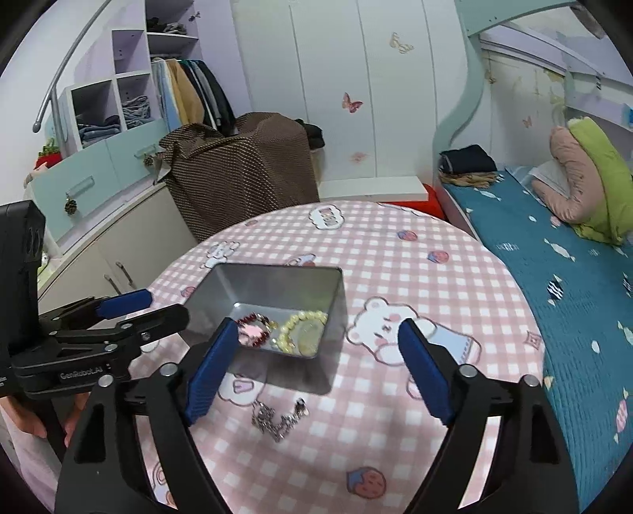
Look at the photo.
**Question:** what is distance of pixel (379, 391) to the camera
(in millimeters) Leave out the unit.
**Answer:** 181

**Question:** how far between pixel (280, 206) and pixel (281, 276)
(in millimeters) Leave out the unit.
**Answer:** 685

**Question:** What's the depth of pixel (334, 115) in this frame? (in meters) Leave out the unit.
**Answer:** 1.296

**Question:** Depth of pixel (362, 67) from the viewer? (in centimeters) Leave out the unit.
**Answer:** 107.6

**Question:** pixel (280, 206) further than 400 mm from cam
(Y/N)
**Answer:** Y

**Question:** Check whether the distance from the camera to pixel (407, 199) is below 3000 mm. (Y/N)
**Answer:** Y

